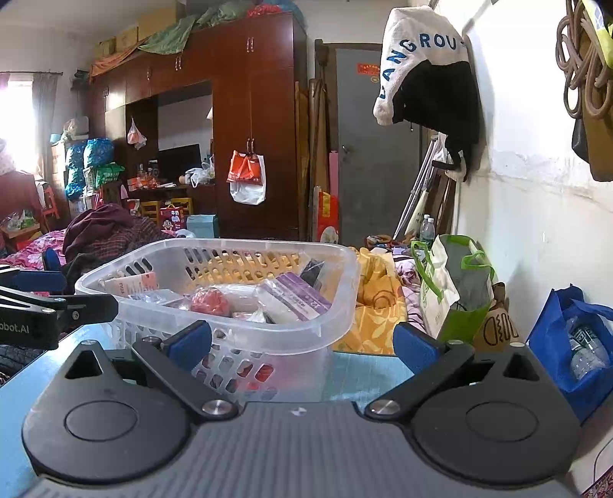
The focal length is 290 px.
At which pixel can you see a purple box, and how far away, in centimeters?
(302, 297), 24.6 centimeters

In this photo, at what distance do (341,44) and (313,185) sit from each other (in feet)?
4.939

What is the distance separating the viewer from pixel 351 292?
22.5 cm

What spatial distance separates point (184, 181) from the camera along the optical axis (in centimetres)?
261.9

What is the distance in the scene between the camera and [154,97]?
242.2cm

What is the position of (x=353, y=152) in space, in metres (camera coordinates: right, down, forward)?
(0.456, -0.943, 2.451)

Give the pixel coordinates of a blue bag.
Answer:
[574, 337]

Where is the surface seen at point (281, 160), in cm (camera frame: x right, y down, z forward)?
(-18.5, -80.0, 230.2)

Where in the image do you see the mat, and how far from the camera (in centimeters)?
(364, 377), 28.9 centimeters

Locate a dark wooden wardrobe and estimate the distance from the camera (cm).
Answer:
(245, 126), 225.0 cm

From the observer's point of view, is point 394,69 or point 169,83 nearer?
point 394,69

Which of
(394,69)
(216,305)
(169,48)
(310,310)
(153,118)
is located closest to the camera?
(310,310)

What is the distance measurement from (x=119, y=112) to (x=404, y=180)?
10.301 feet

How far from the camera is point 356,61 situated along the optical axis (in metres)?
2.145

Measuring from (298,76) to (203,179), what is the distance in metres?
1.287

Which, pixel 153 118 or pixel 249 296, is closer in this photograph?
pixel 249 296

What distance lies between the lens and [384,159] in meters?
2.422

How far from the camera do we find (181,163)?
8.998ft

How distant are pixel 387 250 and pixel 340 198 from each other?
3.869 feet

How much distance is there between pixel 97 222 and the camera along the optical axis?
113.7 centimetres

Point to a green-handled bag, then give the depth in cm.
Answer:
[456, 290], 60.5 cm

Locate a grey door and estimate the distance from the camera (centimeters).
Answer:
(377, 142), 238.0 centimeters

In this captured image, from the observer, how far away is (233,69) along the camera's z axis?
2.082 metres
